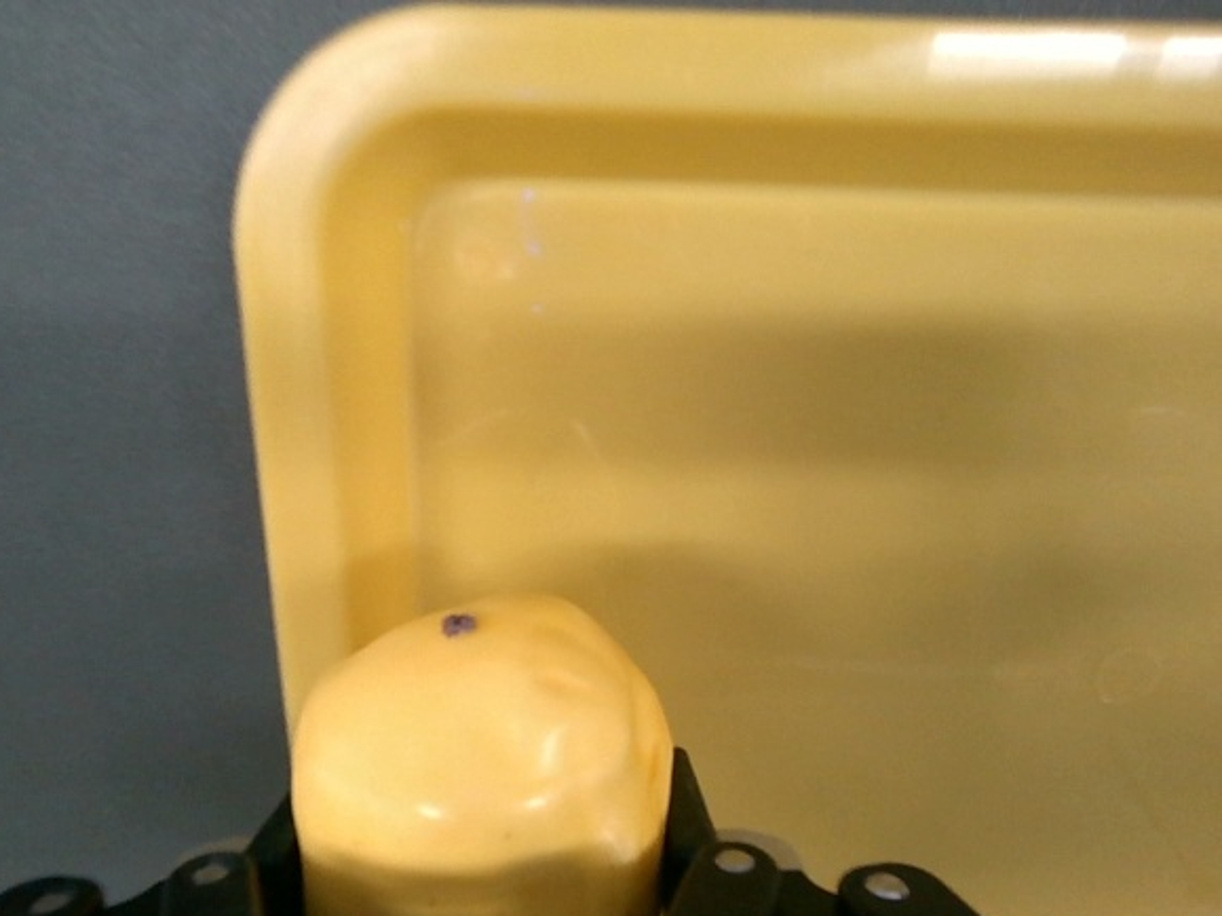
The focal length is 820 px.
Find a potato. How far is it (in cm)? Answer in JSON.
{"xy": [480, 813], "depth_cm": 11.2}
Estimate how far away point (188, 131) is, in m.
0.158
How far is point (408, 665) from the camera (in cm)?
12.4
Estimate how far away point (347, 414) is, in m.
0.154
